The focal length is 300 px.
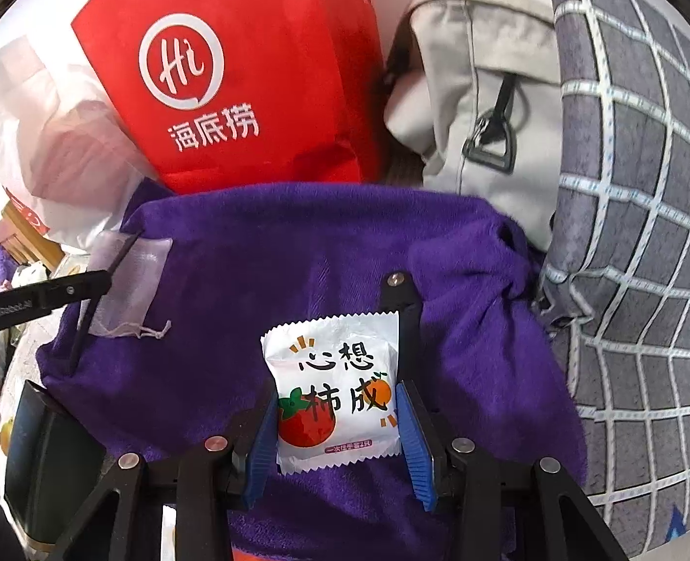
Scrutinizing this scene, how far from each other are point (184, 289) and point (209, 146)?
120mm

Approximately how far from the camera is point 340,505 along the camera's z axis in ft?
0.353

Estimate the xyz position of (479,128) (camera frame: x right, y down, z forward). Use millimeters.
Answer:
(82, -95, 157)

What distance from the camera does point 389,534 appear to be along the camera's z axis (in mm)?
92

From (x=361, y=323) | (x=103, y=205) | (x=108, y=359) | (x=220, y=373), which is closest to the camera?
(x=361, y=323)

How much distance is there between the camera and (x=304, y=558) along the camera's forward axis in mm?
73

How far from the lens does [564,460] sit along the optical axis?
0.245 feet

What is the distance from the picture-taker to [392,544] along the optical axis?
3.41 inches

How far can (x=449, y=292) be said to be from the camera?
15.4cm

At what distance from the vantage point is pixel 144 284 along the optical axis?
0.749ft

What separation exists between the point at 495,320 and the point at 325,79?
0.168 meters

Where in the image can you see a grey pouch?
(637, 222)

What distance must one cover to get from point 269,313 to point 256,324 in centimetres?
1.1

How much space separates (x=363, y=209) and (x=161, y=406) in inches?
7.58

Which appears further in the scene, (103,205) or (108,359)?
(103,205)

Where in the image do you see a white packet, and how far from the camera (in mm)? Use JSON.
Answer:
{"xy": [336, 393], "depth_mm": 107}

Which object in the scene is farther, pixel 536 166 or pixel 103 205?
pixel 103 205

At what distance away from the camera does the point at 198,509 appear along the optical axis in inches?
1.72

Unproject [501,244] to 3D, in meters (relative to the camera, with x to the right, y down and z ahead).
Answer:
(0.073, -0.018, 0.127)
